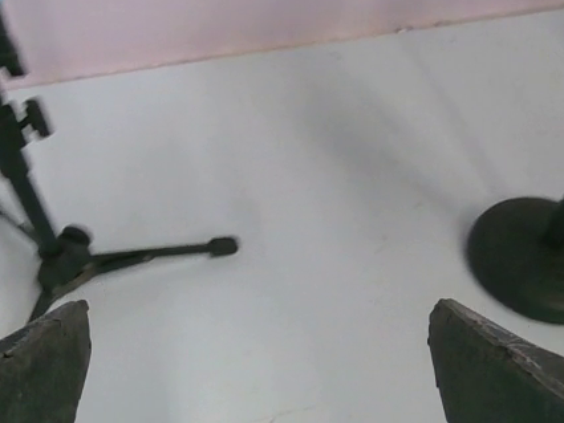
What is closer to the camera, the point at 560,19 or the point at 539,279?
the point at 539,279

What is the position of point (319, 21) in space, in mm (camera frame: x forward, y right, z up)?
(634, 40, 206)

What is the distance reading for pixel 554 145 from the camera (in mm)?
512

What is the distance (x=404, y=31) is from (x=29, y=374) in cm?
63.8

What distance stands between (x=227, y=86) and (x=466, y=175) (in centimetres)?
24.4

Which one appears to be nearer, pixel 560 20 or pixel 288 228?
pixel 288 228

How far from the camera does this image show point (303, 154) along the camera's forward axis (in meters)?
0.504

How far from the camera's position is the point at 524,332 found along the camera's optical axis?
0.382 meters

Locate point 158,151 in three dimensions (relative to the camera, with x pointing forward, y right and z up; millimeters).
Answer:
(506, -109, 52)

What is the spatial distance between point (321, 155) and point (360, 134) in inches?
1.83

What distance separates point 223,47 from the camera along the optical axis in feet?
2.045

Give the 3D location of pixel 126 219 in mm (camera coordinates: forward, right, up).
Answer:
(451, -124, -7)

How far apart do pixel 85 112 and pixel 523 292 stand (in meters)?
0.413

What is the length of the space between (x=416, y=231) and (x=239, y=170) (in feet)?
0.510

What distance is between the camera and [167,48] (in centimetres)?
61.0

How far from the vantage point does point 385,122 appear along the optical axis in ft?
1.752

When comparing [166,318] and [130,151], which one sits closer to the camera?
[166,318]

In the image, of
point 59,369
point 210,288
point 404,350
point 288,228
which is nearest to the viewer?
point 59,369

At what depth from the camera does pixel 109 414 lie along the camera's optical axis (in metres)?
0.341

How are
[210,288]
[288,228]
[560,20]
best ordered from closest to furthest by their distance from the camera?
1. [210,288]
2. [288,228]
3. [560,20]

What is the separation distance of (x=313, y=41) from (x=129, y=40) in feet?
0.664

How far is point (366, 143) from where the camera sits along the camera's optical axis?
51.3 cm

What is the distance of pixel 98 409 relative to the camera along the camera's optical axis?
344mm
